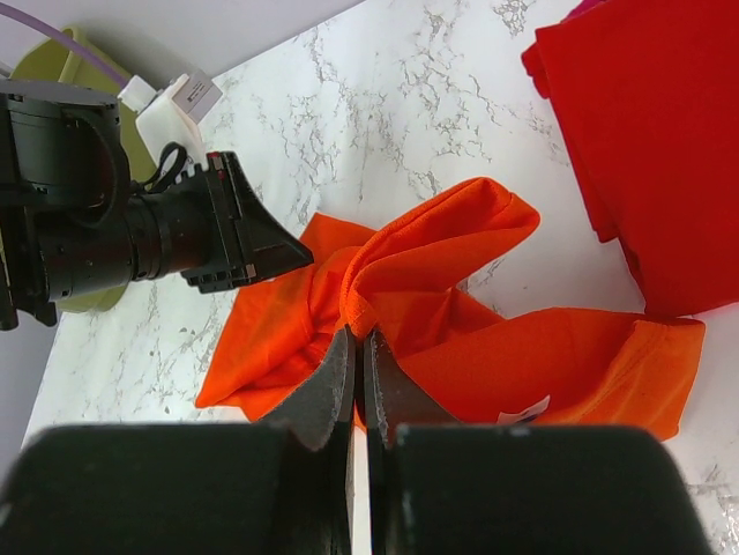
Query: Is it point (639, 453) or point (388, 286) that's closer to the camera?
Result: point (639, 453)
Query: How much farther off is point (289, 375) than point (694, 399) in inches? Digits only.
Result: 5.6
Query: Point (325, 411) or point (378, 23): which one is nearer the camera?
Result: point (325, 411)
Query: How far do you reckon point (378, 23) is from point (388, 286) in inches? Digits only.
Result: 17.5
